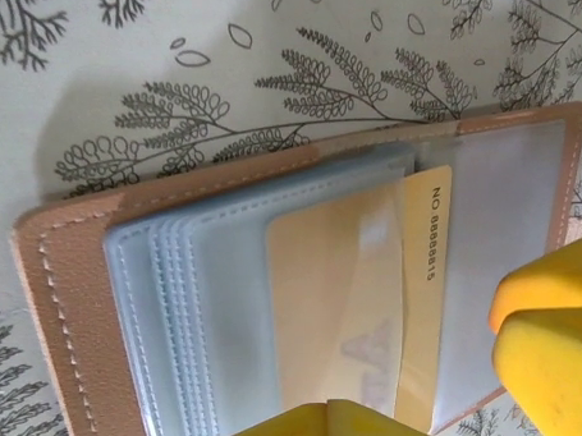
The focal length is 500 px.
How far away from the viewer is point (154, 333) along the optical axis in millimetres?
87

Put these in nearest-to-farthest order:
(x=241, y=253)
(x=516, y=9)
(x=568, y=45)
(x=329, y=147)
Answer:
(x=241, y=253) < (x=329, y=147) < (x=516, y=9) < (x=568, y=45)

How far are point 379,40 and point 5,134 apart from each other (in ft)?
0.252

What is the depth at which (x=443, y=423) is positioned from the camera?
163mm

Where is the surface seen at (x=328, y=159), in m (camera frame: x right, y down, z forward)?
(0.008, -0.013, 0.108)

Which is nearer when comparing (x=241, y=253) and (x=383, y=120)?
(x=241, y=253)

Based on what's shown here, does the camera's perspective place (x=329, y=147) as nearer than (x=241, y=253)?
No

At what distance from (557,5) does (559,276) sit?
9.0 cm

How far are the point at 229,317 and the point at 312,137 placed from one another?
0.139 ft

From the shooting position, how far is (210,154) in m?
0.095

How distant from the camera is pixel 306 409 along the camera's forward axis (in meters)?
0.085

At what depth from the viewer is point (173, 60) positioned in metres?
0.086

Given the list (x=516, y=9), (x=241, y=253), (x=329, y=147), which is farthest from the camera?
(x=516, y=9)

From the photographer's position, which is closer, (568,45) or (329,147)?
(329,147)

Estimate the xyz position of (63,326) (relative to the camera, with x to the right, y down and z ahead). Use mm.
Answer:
(-37, 18, 82)

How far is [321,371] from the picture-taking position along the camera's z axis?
0.110m

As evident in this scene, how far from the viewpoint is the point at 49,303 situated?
0.080 m

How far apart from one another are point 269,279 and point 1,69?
0.053 m

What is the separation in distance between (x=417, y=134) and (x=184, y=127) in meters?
0.060

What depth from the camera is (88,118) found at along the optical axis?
80 mm

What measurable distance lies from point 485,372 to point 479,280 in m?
0.045

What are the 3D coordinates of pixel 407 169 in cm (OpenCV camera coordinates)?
(2.7, -1.1, 11.5)

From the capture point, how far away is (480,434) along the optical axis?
210 millimetres
